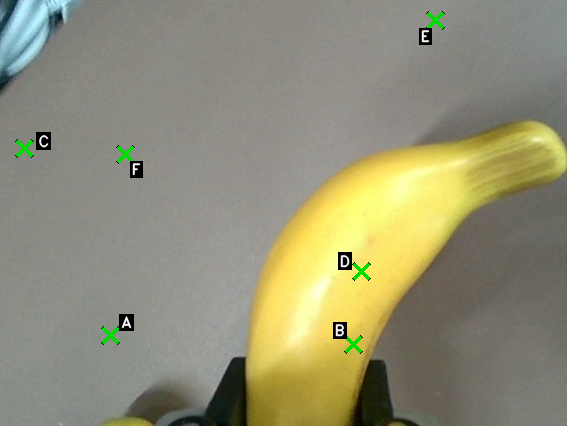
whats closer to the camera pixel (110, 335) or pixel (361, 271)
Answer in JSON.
{"estimate": "pixel (361, 271)"}
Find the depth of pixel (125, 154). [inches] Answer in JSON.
{"estimate_in": 10.3}
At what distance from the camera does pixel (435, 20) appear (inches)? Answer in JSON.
{"estimate_in": 8.4}
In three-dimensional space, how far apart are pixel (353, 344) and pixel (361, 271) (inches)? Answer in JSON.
{"estimate_in": 0.8}
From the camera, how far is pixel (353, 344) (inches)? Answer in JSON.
{"estimate_in": 5.1}
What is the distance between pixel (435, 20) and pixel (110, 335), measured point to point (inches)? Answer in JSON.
{"estimate_in": 8.4}
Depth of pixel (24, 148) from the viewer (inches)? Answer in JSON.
{"estimate_in": 11.0}
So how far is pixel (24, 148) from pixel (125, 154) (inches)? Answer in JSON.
{"estimate_in": 2.3}
